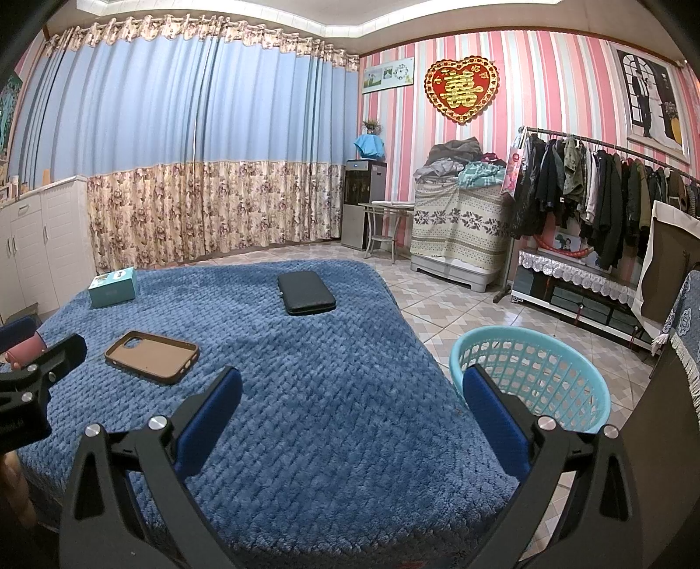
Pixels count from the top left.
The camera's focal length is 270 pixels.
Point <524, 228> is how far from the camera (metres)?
about 1.54 m
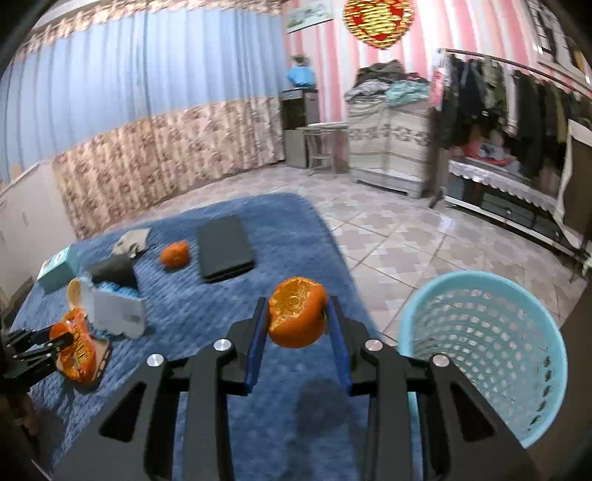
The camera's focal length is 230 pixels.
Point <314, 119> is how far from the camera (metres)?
about 2.50 m
